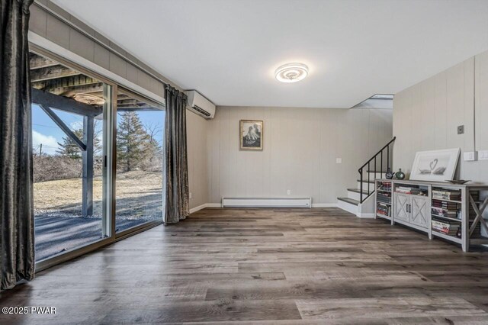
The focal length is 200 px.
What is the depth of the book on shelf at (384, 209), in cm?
389.3
